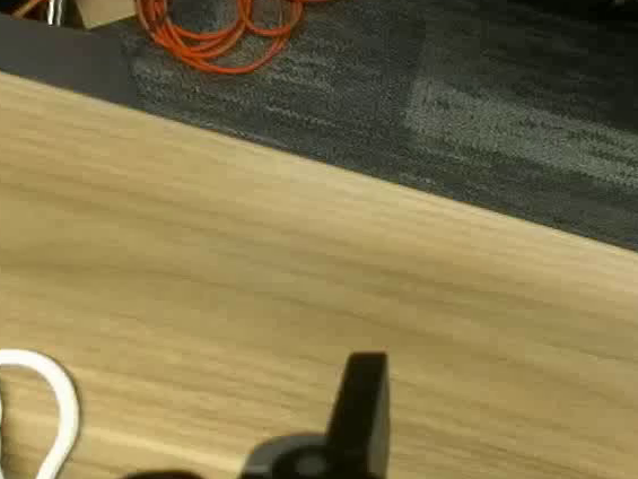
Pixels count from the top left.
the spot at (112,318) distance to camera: 13.5 inches.
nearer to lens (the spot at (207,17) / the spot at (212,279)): The spot at (212,279).
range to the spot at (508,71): 52.6 inches.
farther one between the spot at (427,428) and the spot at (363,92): The spot at (363,92).
